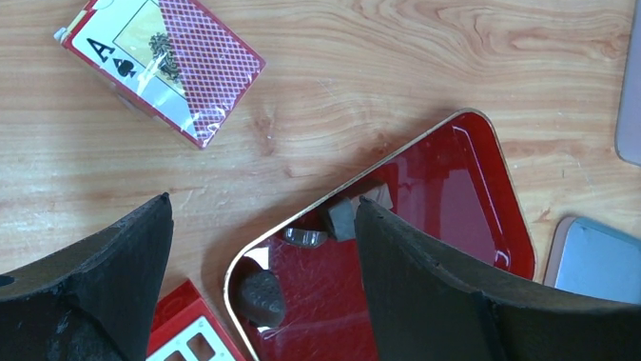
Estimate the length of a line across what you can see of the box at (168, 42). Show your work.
True size ~ 6.7 cm
Edge pixels: (122, 96), (202, 4)
Apparent size = sqrt((202 - 122)**2 + (96 - 4)**2) = 122 px
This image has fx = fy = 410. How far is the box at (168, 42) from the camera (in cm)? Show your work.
Depth = focal length * true size / apparent size = 410 * 6.7 / 122 = 22.5 cm
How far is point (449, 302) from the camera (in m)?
0.075
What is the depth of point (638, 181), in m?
0.424
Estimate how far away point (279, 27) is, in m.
0.267
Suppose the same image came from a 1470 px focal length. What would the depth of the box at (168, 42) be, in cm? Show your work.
Depth = focal length * true size / apparent size = 1470 * 6.7 / 122 = 80.7 cm
